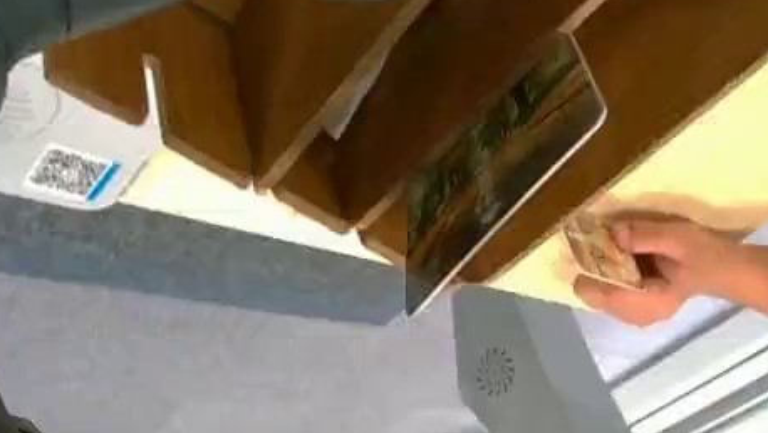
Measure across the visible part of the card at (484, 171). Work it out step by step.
Real size ≈ 5.4 cm
Edges: (406, 253), (588, 65)
Size in pixels = sqrt((588 - 406)^2 + (253 - 65)^2) = 262 px
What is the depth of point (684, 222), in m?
0.53
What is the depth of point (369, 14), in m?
0.15
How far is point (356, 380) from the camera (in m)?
2.49
